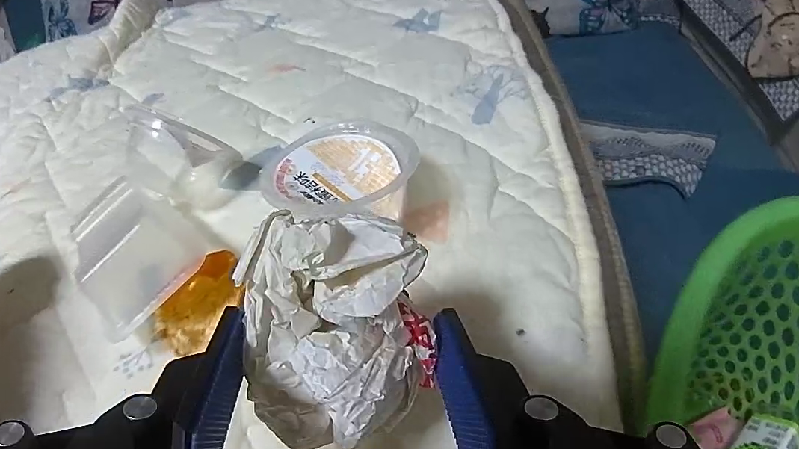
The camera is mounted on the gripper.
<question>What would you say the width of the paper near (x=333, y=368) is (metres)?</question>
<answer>From the image, the width of the paper near (x=333, y=368) is estimated at 0.04 m.</answer>
